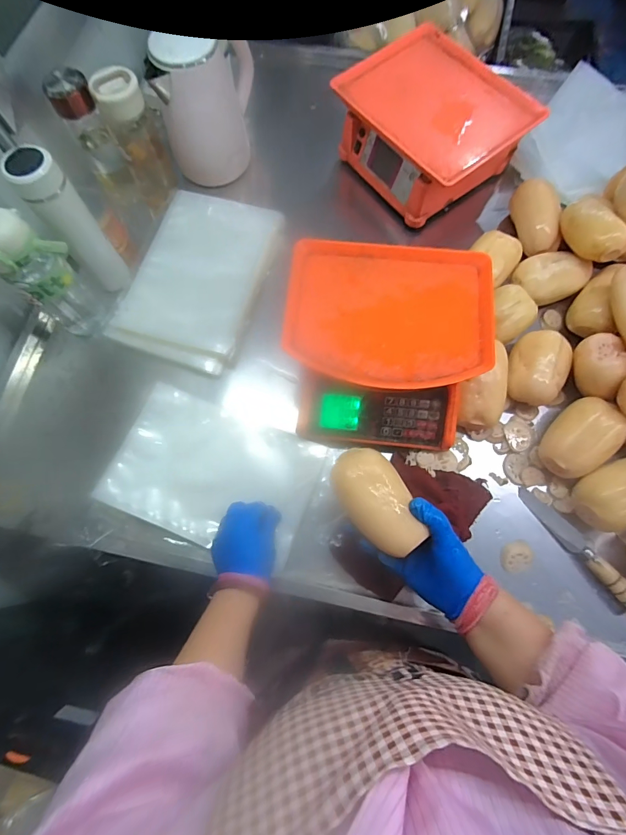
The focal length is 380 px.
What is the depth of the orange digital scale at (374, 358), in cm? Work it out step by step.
Edges: (281, 344), (495, 344)
True size: about 32.6 cm
Size in pixels = 495 - 281 = 214 px
Depth = focal length * true size / size in pixels = 380 * 32.6 / 214 = 57.9 cm
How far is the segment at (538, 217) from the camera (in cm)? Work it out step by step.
Edges: (534, 178), (534, 255)
True size: about 13.6 cm
Size in pixels = 255 - 178 = 77 px
Depth = focal length * true size / size in pixels = 380 * 13.6 / 77 = 67.1 cm
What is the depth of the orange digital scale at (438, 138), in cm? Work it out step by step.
Edges: (366, 58), (488, 180)
True size: about 31.8 cm
Size in pixels = sqrt((488 - 366)^2 + (180 - 58)^2) = 173 px
Depth = focal length * true size / size in pixels = 380 * 31.8 / 173 = 69.8 cm
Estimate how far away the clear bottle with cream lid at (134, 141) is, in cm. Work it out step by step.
Edges: (103, 68), (166, 206)
True size: about 26.2 cm
Size in pixels = sqrt((166 - 103)^2 + (206 - 68)^2) = 152 px
Depth = focal length * true size / size in pixels = 380 * 26.2 / 152 = 65.5 cm
